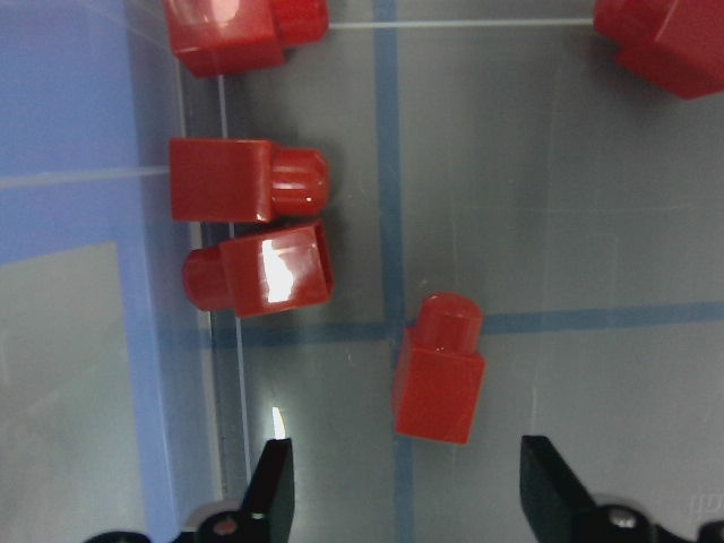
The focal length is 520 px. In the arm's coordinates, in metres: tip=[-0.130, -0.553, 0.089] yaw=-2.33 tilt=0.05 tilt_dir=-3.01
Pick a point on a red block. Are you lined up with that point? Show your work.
Red block: pixel (439, 368)
Going straight down, the gripper lands at: (390, 389)
Gap right in the picture ≈ 0.019 m
Gap up in the picture ≈ 0.012 m
Picture right, in the arm's axes = (cos(yaw), sin(yaw)) = (cos(-2.33), sin(-2.33)) = (-0.688, -0.725)
Picture up, in the arm's axes = (-sin(yaw), cos(yaw)) = (0.725, -0.688)
Move = gap right × picture right + gap up × picture up = 0.019 × (-0.688, -0.725) + 0.012 × (0.725, -0.688) = (-0.004, -0.022) m
New position = tip + move = (-0.130, -0.553) + (-0.004, -0.022) = (-0.134, -0.575) m
Length of the move = √((-0.004)² + (-0.022)²) = 0.022 m
Lined up (within 0.02 m)? 0.022 ≥ 0.02, so no
